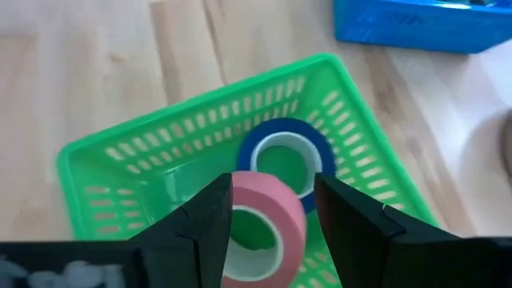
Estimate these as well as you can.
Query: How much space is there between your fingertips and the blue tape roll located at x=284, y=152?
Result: roughly 7.4cm
